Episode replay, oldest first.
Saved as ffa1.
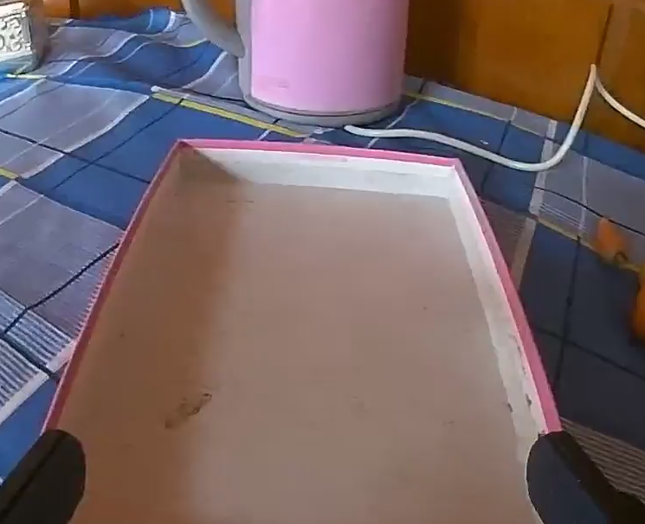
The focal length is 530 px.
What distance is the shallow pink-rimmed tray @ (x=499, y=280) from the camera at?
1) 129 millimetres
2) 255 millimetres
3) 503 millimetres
2
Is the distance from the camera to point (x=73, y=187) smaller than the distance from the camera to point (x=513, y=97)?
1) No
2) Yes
2
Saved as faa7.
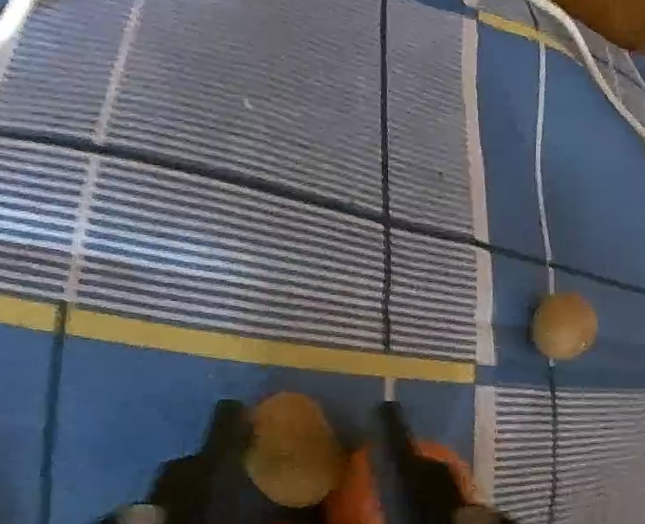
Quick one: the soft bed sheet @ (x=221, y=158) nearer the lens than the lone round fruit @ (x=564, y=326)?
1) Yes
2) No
1
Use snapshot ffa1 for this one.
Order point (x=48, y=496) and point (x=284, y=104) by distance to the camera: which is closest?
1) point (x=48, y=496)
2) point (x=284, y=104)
1
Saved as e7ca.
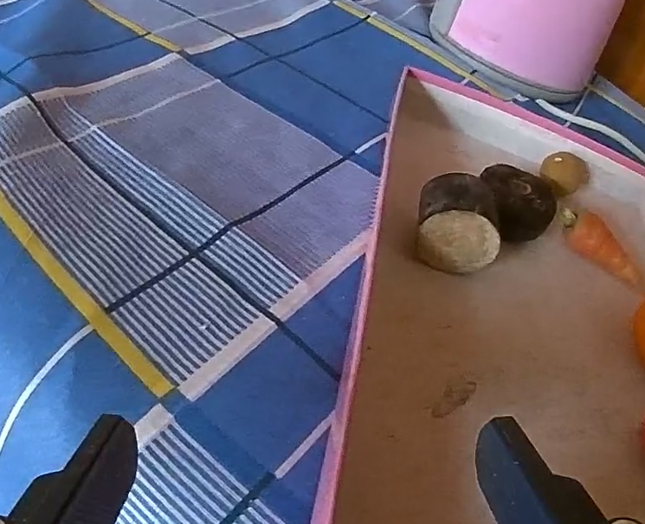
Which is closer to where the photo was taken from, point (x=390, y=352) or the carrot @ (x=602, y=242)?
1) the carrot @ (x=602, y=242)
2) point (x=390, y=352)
2
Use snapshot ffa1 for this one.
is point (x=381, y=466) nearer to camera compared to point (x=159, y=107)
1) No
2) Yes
2
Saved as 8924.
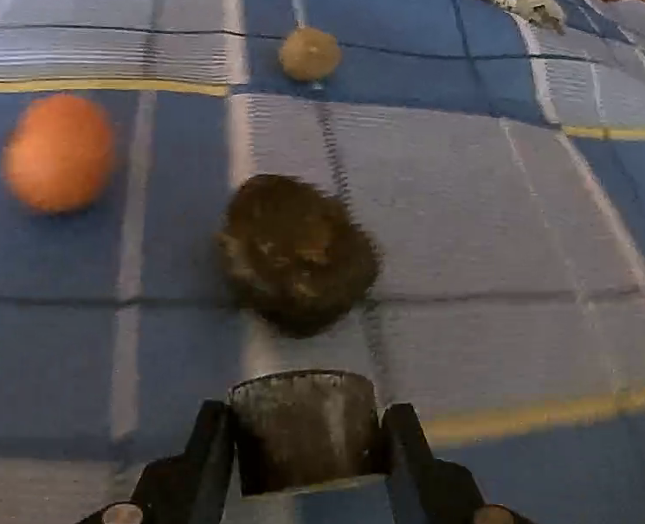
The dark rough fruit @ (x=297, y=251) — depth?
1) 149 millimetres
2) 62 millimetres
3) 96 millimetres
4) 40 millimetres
1
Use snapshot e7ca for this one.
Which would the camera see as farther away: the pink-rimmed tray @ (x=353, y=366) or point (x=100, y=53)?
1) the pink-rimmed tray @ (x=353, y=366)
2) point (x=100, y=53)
2
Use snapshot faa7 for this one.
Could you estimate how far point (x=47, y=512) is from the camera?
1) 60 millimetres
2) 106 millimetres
2
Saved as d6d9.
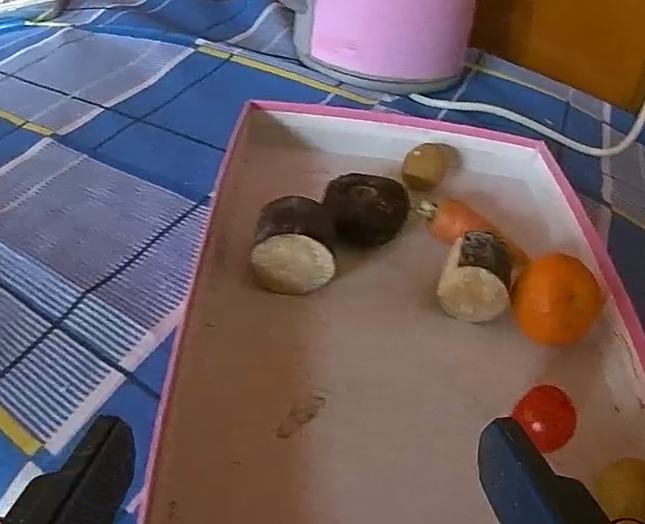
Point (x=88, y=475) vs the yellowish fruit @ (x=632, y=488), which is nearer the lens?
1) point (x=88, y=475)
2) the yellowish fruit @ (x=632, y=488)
1
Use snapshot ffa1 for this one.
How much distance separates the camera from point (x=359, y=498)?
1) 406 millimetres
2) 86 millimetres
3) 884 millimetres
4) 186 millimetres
4
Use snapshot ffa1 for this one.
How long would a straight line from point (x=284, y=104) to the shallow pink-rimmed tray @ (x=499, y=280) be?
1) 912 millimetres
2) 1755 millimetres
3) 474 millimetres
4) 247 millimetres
4
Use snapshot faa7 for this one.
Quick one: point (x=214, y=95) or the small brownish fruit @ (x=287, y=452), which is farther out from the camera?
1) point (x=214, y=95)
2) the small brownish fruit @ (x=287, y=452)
1
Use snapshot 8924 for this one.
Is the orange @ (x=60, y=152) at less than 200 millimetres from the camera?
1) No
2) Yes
2
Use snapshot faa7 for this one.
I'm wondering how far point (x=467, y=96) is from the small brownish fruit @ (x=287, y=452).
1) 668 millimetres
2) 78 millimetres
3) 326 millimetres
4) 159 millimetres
4
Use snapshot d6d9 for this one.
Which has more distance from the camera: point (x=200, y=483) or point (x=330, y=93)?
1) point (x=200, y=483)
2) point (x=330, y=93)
2
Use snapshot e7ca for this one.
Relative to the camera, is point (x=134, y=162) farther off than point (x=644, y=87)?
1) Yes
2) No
2
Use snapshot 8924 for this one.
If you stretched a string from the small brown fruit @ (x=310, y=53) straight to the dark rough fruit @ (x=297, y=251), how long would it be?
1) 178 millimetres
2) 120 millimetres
2
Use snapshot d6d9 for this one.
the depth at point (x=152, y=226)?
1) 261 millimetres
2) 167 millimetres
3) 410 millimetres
1
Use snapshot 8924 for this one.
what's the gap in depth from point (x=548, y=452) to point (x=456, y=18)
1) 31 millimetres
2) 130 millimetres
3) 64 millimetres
2
